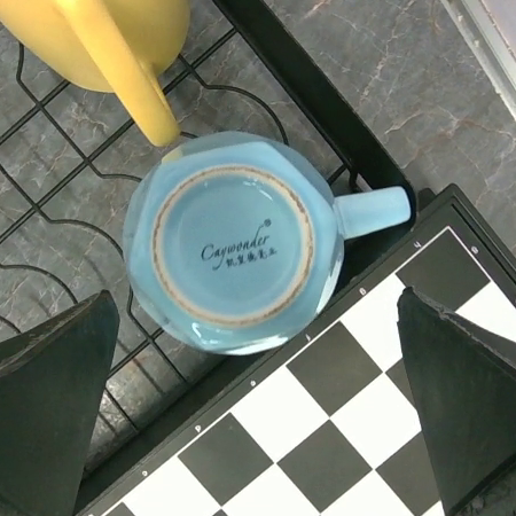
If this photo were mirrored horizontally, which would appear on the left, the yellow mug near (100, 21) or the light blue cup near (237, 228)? the light blue cup
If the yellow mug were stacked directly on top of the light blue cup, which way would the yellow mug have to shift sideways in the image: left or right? right
